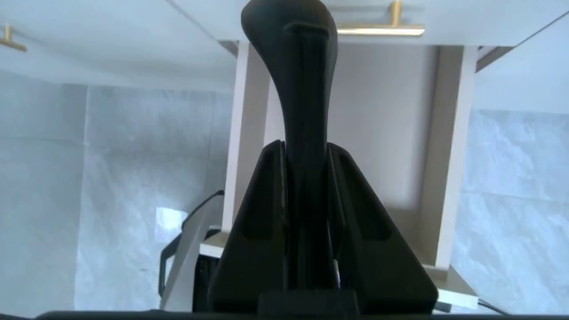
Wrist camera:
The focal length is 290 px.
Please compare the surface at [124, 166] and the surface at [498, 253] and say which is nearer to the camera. surface at [498, 253]
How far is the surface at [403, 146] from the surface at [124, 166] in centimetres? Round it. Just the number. 105
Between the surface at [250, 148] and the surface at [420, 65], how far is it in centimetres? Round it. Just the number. 37
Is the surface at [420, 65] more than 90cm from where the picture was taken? no
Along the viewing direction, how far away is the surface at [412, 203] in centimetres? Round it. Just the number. 56
